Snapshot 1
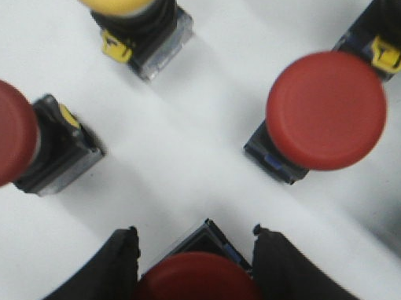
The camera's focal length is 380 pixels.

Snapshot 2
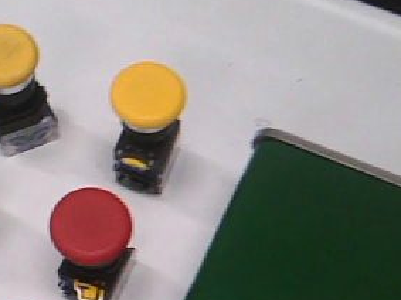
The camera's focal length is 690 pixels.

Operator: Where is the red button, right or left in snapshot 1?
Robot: right
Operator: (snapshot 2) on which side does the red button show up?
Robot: left
